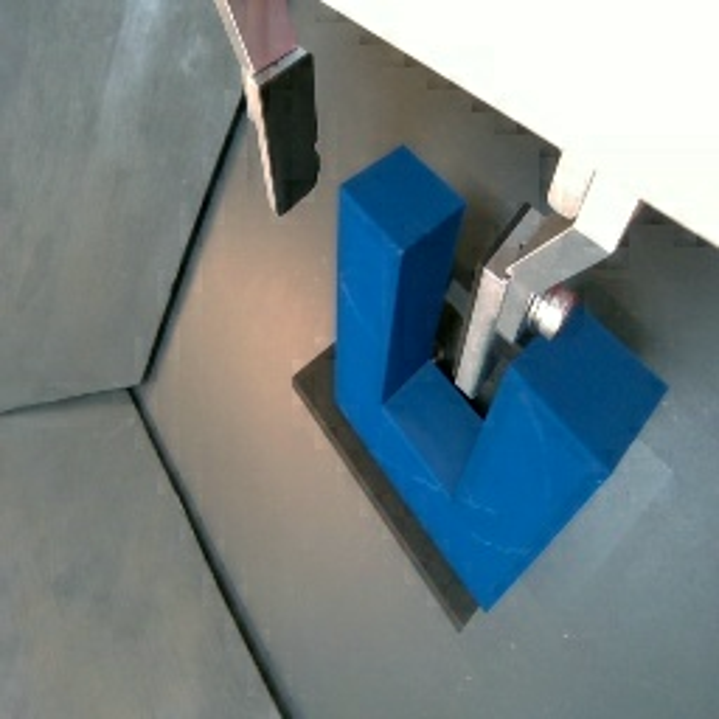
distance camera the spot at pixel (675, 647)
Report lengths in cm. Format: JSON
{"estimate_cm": 16.9}
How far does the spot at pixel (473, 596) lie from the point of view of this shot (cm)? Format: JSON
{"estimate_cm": 18.4}
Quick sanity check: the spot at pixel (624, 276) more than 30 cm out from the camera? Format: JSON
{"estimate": false}
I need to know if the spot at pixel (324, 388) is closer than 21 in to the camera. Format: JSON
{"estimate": true}
